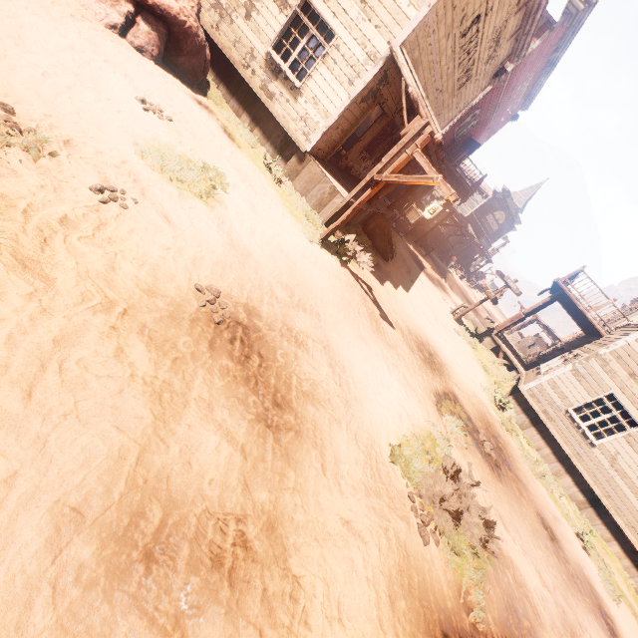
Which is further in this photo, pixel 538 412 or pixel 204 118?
pixel 538 412

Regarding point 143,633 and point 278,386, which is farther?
point 278,386

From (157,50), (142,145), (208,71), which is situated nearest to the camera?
(142,145)

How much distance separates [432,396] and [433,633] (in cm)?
487

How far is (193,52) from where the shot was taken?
7742mm

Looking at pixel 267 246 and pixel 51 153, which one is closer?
pixel 51 153

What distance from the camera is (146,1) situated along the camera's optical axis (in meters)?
6.80

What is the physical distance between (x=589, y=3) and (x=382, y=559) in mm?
23302

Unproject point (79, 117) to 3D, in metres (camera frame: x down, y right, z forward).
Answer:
(-2.71, -3.22, 4.29)

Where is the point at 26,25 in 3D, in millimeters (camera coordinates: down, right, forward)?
(-4271, -4256, 4641)

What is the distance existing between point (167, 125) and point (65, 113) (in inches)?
85.6

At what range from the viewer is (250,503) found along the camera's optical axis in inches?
112

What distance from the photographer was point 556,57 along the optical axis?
19.0 m

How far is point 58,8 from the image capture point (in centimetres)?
558

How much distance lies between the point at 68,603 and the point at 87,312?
6.70 feet

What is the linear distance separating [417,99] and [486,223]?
3525 cm

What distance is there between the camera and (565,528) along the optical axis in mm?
9391

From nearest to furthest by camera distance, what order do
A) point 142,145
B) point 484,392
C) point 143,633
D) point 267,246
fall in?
1. point 143,633
2. point 142,145
3. point 267,246
4. point 484,392

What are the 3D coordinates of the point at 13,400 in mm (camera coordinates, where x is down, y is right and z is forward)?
(531, -1996, 2084)

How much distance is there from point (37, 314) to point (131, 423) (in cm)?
113

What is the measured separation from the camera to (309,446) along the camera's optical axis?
3799 millimetres

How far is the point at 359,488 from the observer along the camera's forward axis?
3.96m

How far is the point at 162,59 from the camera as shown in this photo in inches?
308
